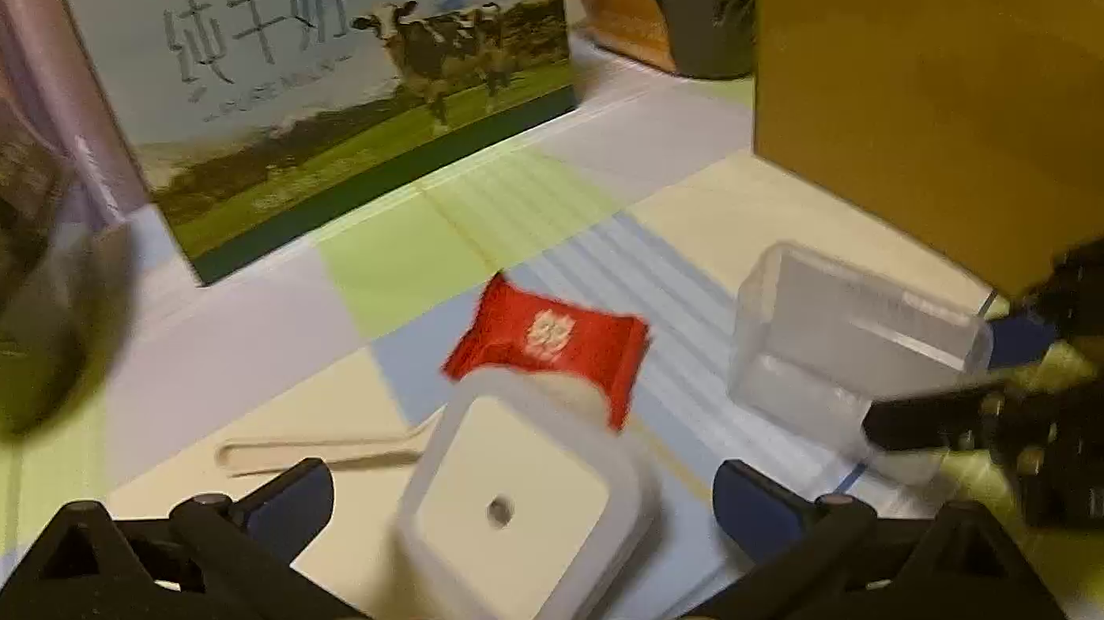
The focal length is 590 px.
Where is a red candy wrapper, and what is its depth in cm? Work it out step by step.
Position in the image: (525, 330)
Endpoints: (472, 325), (636, 375)
Size in pixels = √((636 − 472)² + (375 − 325)²) = 171 px
Actual size ≈ 6.3 cm
Depth = focal length × actual size ÷ size in pixels = 590 × 6.3 ÷ 171 = 21.7 cm
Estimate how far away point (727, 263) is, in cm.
26.0
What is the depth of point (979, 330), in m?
0.141
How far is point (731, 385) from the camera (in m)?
0.208
